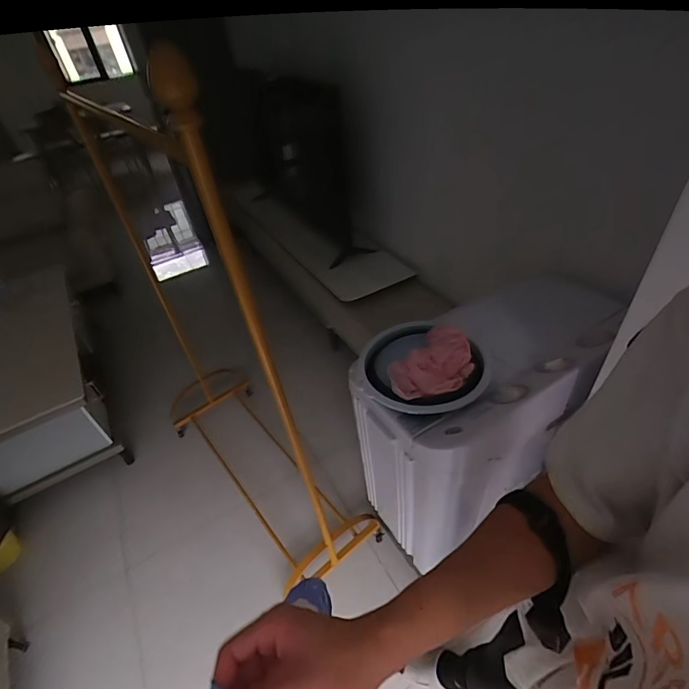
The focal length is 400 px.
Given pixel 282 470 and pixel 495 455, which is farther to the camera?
pixel 282 470

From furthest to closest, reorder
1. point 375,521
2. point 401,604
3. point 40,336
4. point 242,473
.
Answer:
point 40,336
point 242,473
point 375,521
point 401,604

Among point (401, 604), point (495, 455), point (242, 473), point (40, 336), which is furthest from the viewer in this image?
point (40, 336)

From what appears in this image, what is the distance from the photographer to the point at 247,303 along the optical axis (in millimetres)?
652

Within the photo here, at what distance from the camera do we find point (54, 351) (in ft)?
6.465

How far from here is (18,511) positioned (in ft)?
4.788

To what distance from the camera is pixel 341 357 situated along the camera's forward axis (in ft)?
6.806

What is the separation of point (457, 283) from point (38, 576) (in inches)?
74.02

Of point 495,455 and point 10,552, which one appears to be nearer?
point 495,455

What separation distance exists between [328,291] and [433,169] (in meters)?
0.849

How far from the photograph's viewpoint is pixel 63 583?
4.513 feet

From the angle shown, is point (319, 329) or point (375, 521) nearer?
point (375, 521)

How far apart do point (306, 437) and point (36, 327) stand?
4.629 feet

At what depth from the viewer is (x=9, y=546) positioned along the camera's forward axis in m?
1.395

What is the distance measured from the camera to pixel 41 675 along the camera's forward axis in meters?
1.200

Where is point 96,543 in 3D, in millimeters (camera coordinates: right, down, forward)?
(-922, 740, 1497)

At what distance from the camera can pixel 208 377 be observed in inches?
70.31

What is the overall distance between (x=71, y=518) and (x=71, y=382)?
740mm

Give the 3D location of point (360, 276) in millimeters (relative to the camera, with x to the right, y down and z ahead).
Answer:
(71, -303, 1802)

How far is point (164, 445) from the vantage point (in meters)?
1.786

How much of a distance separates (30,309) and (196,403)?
0.953 metres

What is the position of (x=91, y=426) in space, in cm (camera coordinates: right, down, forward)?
(-95.6, 30.9, 151.9)

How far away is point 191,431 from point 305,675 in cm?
166.2
